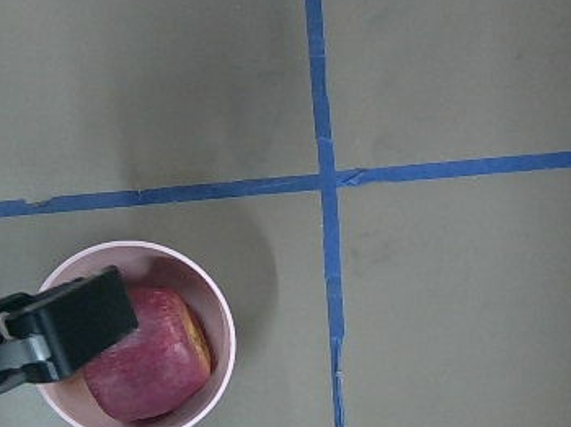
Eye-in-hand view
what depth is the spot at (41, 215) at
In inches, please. 18.4 in.
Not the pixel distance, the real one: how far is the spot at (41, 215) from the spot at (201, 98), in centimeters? 12.3 cm.
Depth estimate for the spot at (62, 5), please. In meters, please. 0.457 m.
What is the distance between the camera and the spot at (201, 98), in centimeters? 46.7 cm.
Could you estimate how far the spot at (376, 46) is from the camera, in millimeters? 470 mm.
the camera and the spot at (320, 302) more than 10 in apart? Yep.
